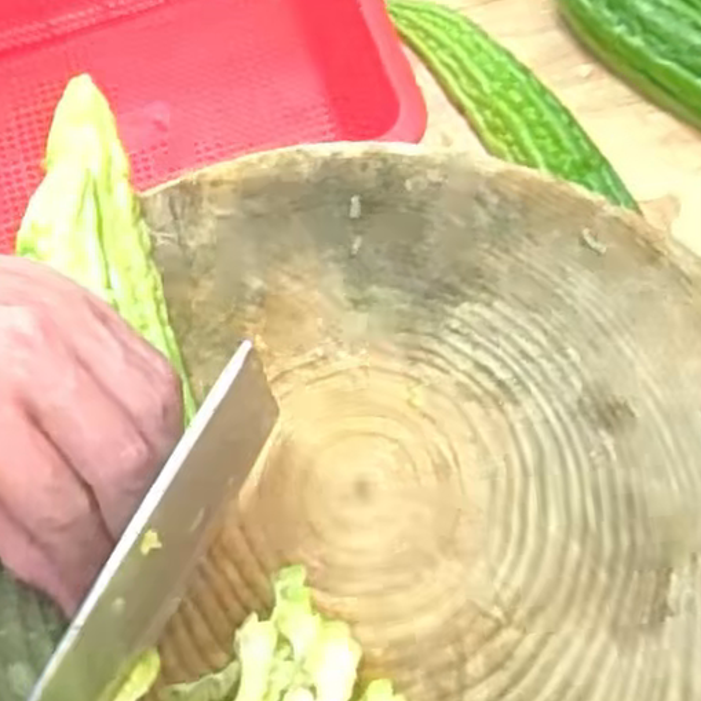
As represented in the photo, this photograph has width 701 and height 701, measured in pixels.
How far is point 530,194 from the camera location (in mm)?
413

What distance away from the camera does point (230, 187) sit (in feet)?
1.39

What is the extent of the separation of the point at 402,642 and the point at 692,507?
4.64 inches

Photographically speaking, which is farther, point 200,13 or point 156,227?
point 200,13

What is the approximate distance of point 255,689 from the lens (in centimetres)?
35.9

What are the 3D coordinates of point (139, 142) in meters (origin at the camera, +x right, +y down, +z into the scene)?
(-0.133, -0.131, 0.616)

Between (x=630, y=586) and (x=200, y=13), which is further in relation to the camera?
(x=200, y=13)

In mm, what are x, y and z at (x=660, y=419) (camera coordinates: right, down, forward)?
(119, 26, 382)

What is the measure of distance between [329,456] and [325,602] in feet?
0.18

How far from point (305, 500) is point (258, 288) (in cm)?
9.1

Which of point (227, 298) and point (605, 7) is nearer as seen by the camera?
point (227, 298)

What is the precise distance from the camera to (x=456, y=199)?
41.6 centimetres

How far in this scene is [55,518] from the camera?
303 millimetres

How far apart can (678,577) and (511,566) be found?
0.06 meters

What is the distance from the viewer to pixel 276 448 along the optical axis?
391mm

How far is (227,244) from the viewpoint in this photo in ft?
1.37

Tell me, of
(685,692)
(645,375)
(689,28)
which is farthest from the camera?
(689,28)

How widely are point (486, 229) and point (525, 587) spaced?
0.14 meters

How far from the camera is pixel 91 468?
305 mm

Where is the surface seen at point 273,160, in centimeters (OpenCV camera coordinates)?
(-3.4, -8.3, 42.6)

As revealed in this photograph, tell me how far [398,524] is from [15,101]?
40.5 cm

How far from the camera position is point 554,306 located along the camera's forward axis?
0.40m

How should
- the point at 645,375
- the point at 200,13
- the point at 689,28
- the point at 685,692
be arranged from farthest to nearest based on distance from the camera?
1. the point at 200,13
2. the point at 689,28
3. the point at 645,375
4. the point at 685,692
